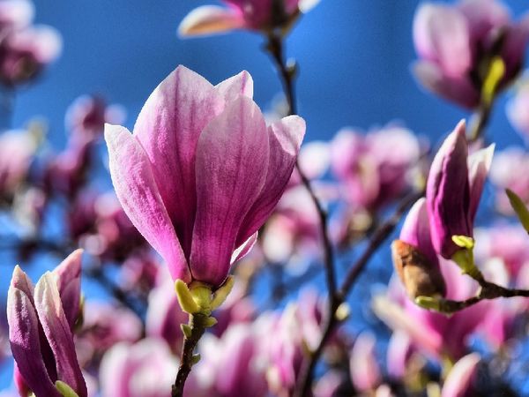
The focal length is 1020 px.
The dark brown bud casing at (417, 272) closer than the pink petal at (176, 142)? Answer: no
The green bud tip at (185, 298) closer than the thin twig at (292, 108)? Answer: yes
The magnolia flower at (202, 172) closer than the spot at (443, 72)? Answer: yes
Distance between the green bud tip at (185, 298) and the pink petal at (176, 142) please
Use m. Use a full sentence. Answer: The real-world distance between the green bud tip at (185, 298) and the pink petal at (176, 142) is approximately 0.058 metres.
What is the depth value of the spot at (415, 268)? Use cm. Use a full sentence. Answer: In camera coordinates, the spot at (415, 268) has a depth of 44.5 centimetres.
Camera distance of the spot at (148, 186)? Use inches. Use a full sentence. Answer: The estimated depth of the spot at (148, 186) from the camera is 14.8 inches.
